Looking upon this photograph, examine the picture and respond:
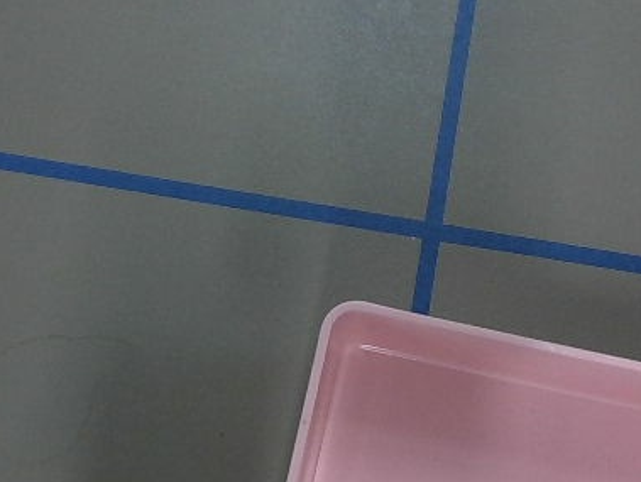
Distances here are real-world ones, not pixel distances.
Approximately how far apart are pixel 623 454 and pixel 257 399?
7.90 inches

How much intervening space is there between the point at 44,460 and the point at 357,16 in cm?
31.1

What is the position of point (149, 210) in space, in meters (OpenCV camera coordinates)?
(-0.098, -0.017, 0.452)

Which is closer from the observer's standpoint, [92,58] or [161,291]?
[161,291]

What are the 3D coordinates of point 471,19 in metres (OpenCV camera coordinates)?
(0.091, -0.133, 0.473)

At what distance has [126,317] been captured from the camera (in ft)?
1.442

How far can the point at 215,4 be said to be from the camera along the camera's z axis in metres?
0.477

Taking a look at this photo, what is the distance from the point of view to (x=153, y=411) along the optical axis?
0.429 m

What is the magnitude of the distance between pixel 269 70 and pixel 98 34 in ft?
0.343

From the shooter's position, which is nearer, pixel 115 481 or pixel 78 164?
pixel 115 481

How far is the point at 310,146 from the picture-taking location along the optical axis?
45.8 centimetres

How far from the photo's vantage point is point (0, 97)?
0.466 metres

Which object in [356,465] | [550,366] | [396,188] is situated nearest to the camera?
[550,366]

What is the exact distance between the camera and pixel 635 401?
41.4 cm

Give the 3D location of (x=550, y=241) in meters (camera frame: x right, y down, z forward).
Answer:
(0.132, 0.000, 0.446)

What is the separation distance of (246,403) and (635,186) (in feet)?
0.837

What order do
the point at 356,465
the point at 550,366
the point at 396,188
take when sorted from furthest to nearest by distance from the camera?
the point at 396,188 > the point at 356,465 > the point at 550,366

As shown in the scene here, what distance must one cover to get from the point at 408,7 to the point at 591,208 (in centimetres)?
16.2

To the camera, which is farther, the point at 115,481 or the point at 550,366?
the point at 115,481

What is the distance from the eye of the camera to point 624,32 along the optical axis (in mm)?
471

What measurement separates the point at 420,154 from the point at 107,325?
0.203 meters

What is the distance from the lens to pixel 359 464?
16.46 inches

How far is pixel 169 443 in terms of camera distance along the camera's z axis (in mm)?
425
